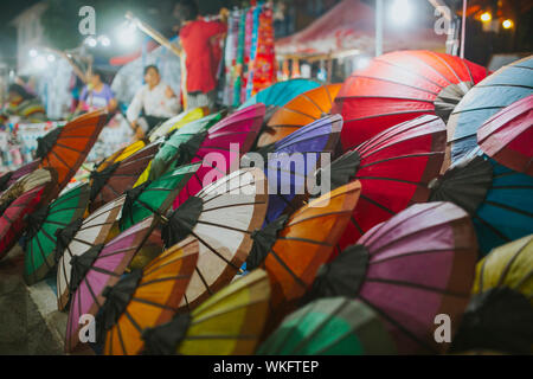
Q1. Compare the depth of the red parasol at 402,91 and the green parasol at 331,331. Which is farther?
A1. red parasol

